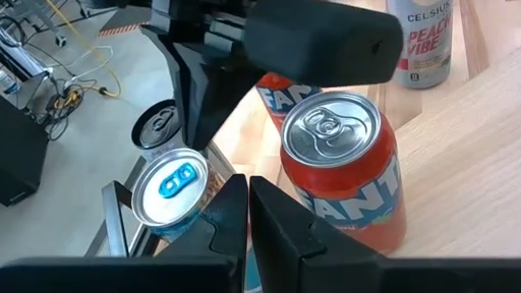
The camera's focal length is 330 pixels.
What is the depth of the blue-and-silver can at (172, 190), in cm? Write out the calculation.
Actual size: about 4.9 cm
Edge pixels: (146, 224), (201, 155)
Size in the image = sqrt((201 - 146)^2 + (224 - 155)^2) = 88 px
Depth = focal length * actual size / size in the image = 330 * 4.9 / 88 = 18.4 cm
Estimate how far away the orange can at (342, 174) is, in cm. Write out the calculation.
Actual size: about 5.7 cm
Edge pixels: (292, 182), (398, 167)
Size in the image = sqrt((398 - 292)^2 + (182 - 167)^2) = 107 px
Depth = focal length * actual size / size in the image = 330 * 5.7 / 107 = 17.6 cm
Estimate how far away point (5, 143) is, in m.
2.083
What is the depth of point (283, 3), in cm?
11.8
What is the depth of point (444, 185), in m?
0.251
